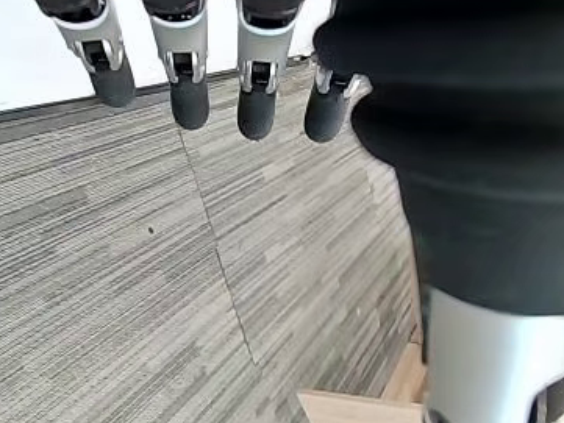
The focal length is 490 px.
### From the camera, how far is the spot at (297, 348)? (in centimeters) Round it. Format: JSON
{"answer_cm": 123}

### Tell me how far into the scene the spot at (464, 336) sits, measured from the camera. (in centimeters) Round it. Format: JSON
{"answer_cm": 7}

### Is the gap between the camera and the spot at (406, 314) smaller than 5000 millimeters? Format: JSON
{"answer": true}

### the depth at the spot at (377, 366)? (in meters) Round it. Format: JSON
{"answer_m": 1.61}

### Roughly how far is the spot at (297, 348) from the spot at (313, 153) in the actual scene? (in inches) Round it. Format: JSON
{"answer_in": 21}

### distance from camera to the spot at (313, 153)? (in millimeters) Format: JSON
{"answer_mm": 1406}

